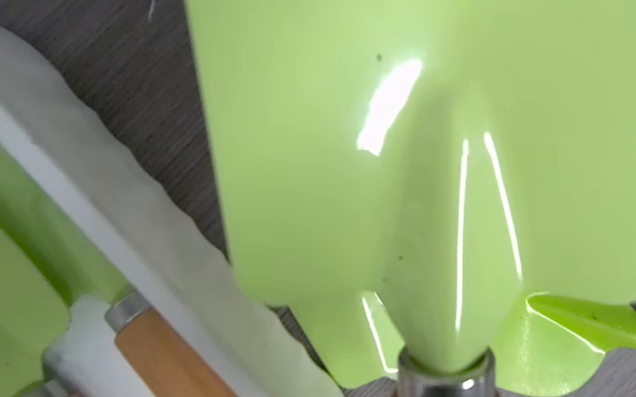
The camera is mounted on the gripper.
The camera is separated from the spot at (x=14, y=278) by 19 centimeters.
The distance from the camera to the spot at (x=529, y=353) comes out to 19 centimeters.
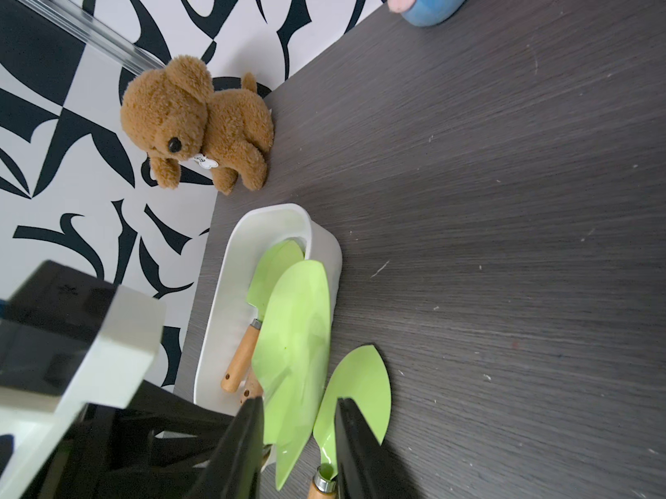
The camera is separated from the spot at (x=344, y=280) by 30 centimeters.
The distance from the camera to the spot at (x=105, y=435) comes out to 12 centimeters.
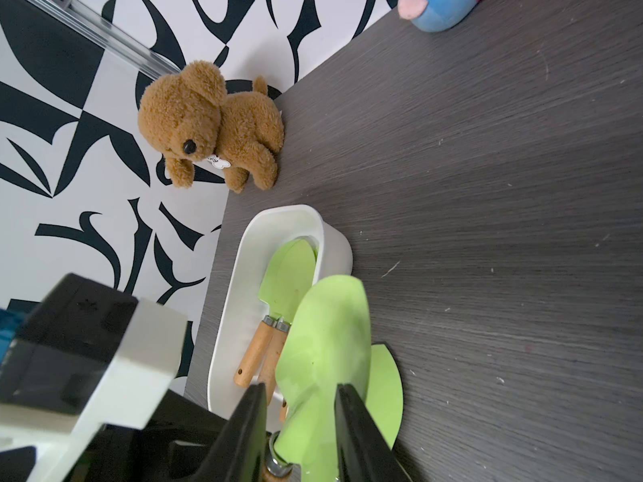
The camera is separated from the spot at (x=237, y=220) by 54 centimeters.
The distance from the camera to the spot at (x=528, y=444) comes out to 17 centimeters.
